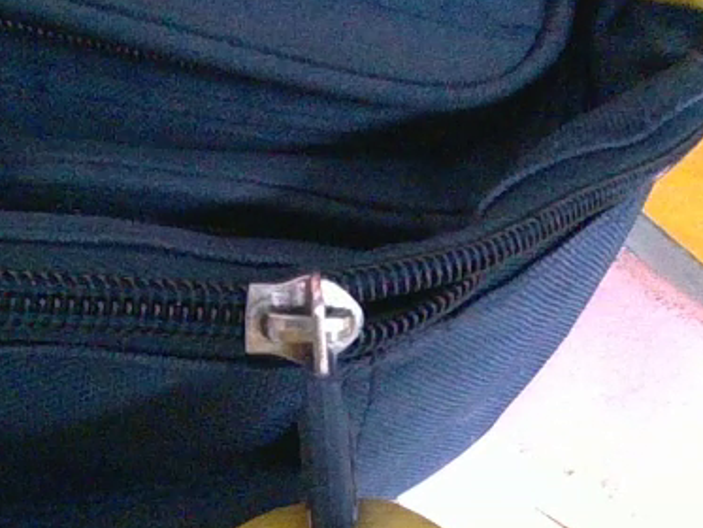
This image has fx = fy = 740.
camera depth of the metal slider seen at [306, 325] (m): 0.092
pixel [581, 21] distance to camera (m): 0.171
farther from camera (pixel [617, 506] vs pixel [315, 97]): pixel [617, 506]
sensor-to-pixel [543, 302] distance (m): 0.129
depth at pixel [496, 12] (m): 0.167
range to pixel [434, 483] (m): 0.187
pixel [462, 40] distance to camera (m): 0.163
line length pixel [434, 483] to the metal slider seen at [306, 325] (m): 0.110
